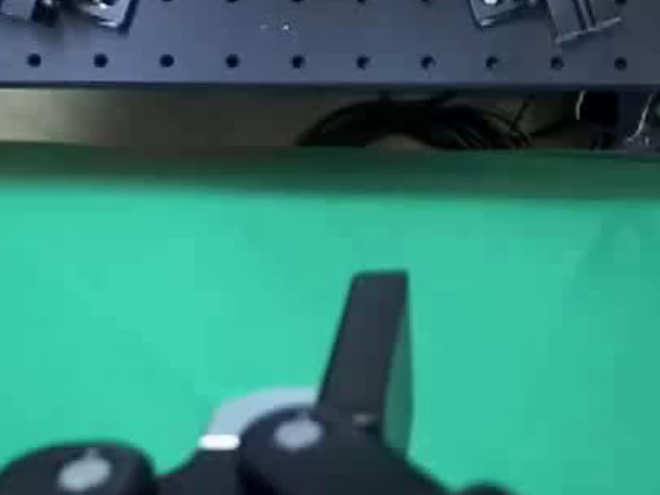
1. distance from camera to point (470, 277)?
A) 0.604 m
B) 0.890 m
A) 0.604 m
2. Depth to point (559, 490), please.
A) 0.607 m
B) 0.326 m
A) 0.607 m
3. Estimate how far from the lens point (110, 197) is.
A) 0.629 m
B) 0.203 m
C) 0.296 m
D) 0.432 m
A) 0.629 m
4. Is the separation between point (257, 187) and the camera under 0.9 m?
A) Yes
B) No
A) Yes
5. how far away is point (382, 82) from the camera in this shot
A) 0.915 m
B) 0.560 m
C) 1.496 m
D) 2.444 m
B) 0.560 m
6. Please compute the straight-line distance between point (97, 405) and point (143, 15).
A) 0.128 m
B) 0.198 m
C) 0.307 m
B) 0.198 m
